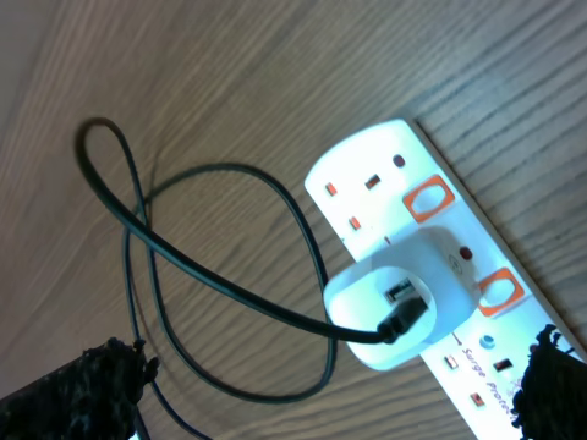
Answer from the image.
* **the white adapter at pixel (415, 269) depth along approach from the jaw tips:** 7.0 centimeters
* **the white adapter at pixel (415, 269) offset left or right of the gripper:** 3.2 centimeters right
